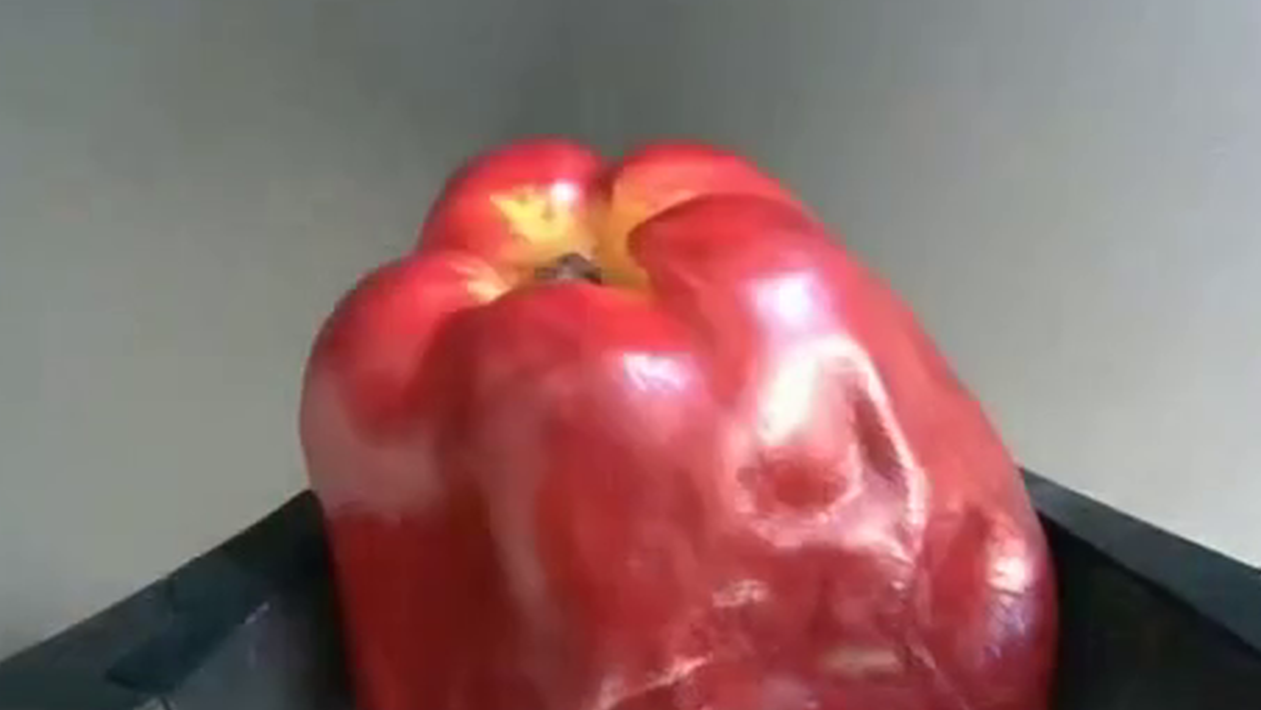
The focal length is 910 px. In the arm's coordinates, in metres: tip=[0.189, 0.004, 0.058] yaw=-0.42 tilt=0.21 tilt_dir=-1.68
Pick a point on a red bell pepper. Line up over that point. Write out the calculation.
Red bell pepper: pixel (680, 522)
Spot straight below the gripper: (707, 522)
Offset right in the image ≈ -0.008 m
Offset up in the image ≈ 0.028 m
Image right, in the arm's axes = (cos(yaw), sin(yaw)) = (cos(-0.42), sin(-0.42)) = (0.913, -0.408)
Image up, in the arm's axes = (-sin(yaw), cos(yaw)) = (0.408, 0.913)
Move = offset right × image right + offset up × image up = -0.008 × (0.913, -0.408) + 0.028 × (0.408, 0.913) = (0.004, 0.029) m
New position = tip + move = (0.189, 0.004) + (0.004, 0.029) = (0.193, 0.033) m
Distance to move = √(0.004² + 0.029²) = 0.029 m
Lined up already (within 0.02 m)? 0.029 ≥ 0.02, so no
